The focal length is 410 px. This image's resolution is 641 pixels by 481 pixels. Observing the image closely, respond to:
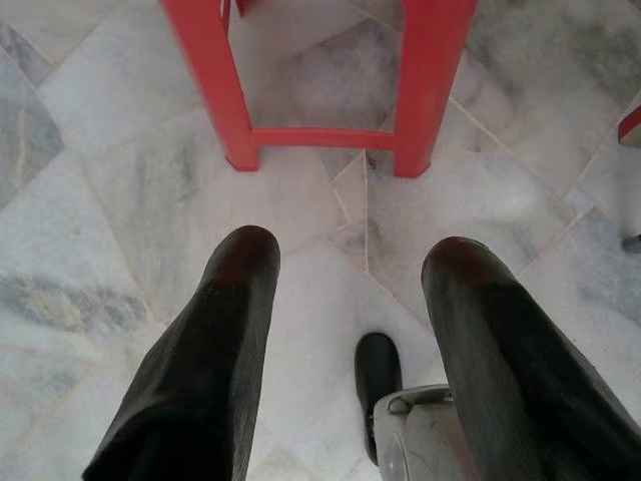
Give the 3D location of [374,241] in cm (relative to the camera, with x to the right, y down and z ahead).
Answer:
(8.3, 0.4, 65.2)

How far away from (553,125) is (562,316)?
30.9 centimetres

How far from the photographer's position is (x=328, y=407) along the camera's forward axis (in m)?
0.62

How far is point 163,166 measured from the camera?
68.9cm

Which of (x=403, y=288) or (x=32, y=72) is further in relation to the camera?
(x=32, y=72)

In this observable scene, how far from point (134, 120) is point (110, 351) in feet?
1.28

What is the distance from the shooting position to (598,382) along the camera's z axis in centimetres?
6.2

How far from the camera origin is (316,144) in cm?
56.1

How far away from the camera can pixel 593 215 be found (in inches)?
25.24

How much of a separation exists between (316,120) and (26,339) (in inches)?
23.67

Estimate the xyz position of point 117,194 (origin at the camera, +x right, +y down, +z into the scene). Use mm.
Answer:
(-348, -74, 687)

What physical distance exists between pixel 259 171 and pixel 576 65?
1.842ft

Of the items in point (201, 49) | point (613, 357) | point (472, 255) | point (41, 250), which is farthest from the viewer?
point (41, 250)

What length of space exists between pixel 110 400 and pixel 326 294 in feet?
1.25

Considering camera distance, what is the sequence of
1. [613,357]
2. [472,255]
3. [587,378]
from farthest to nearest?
[613,357] > [472,255] > [587,378]

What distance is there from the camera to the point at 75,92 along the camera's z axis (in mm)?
721

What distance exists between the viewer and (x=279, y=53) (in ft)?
2.31

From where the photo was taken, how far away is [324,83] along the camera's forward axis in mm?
691

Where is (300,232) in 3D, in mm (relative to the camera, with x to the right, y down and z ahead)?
(-35, -9, 659)

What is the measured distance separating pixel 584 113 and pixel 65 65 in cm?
90.8

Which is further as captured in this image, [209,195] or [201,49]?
[209,195]

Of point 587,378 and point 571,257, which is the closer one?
point 587,378

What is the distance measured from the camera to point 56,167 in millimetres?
702
